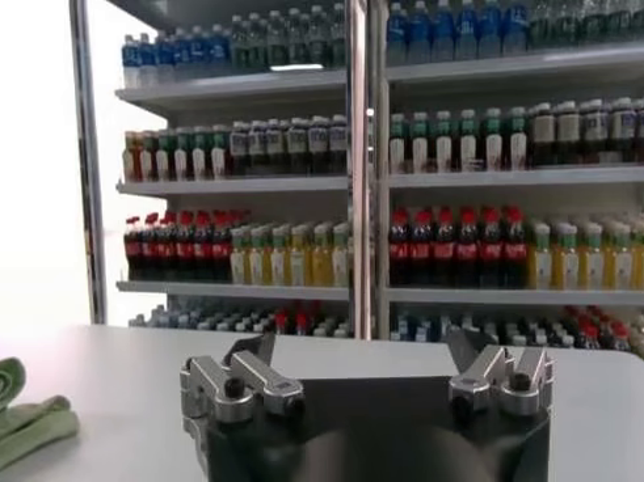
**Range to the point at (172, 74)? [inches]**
62.3 in

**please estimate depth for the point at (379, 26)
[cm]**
129.9 cm

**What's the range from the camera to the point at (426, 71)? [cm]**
131.7 cm

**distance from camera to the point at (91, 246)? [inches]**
90.3 in

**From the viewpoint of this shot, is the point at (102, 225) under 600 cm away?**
yes

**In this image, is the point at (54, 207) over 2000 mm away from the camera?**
yes

